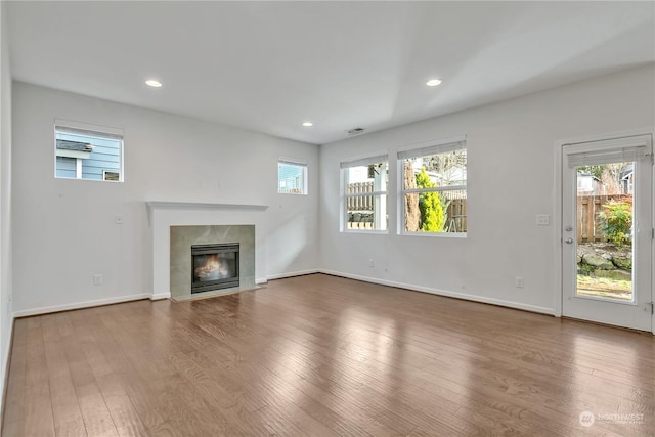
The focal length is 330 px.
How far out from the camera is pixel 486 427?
183 cm

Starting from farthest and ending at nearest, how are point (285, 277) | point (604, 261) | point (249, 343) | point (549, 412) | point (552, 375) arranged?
point (285, 277), point (604, 261), point (249, 343), point (552, 375), point (549, 412)

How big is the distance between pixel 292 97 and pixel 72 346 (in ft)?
11.6

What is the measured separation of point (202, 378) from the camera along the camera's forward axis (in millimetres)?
2381

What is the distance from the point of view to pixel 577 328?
352 centimetres

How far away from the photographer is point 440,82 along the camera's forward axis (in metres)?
3.77

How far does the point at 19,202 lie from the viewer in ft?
12.4

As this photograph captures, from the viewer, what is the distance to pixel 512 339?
3.17 metres

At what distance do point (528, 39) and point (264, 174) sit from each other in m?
4.43

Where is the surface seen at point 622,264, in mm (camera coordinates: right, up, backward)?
(3168, -494, -3535)

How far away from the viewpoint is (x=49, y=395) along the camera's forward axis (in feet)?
7.07

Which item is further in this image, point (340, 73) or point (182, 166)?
point (182, 166)

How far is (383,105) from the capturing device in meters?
4.57

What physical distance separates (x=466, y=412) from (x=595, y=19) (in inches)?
120

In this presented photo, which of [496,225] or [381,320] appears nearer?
[381,320]

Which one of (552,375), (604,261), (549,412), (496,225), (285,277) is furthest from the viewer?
(285,277)

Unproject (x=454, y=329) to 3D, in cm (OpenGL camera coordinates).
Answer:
(135, -117, -348)

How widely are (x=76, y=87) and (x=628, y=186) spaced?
6.34 meters

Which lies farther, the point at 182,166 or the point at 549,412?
the point at 182,166

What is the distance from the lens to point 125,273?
14.9 ft

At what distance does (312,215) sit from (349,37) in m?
4.39

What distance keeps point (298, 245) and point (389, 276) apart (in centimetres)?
196

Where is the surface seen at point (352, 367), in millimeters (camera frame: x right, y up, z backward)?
(194, -1154, -2545)
